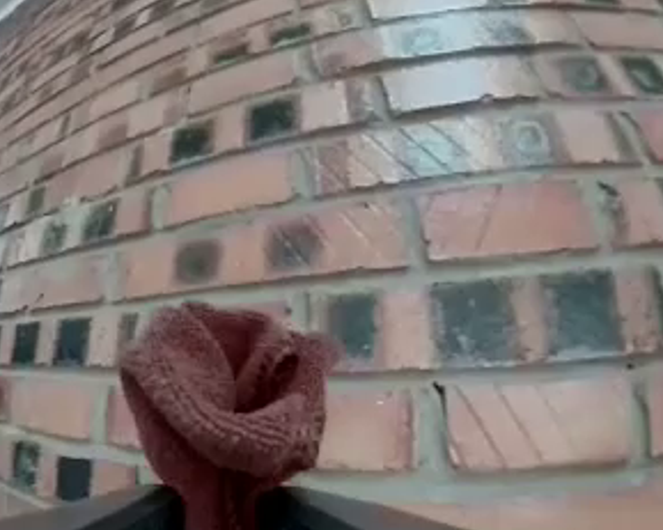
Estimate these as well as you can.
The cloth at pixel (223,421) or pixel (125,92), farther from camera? pixel (125,92)
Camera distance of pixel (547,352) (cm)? ~19.3 cm
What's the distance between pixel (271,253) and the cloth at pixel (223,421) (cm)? ~17.7 cm
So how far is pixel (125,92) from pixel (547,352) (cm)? ~48.2 cm
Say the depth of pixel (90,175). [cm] ~31.8 cm
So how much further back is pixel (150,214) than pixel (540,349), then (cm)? ~8.4 cm
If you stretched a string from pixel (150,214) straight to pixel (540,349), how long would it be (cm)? ~30.6 cm
